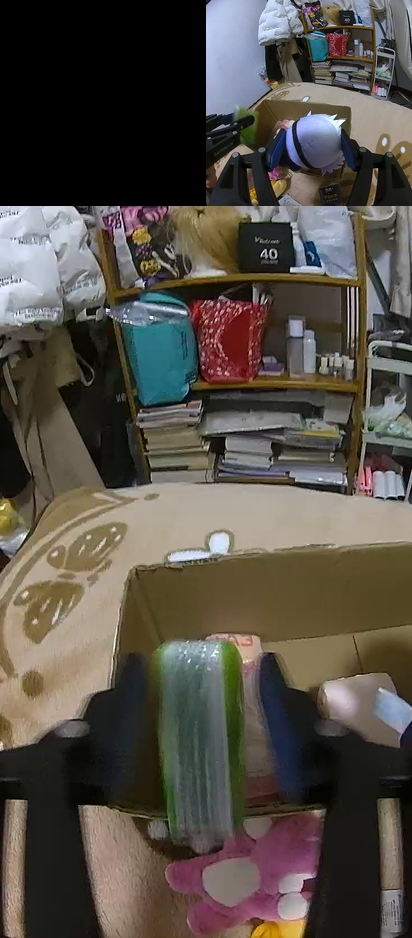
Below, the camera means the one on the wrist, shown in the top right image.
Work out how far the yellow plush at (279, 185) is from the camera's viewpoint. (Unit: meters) 0.147
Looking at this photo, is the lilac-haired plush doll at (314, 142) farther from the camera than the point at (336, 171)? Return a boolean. False
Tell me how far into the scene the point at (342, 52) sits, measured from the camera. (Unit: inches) 32.8
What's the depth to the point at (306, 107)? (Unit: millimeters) 237
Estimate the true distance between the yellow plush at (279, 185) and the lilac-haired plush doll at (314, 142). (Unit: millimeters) 168
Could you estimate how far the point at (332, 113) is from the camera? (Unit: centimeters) 21.8
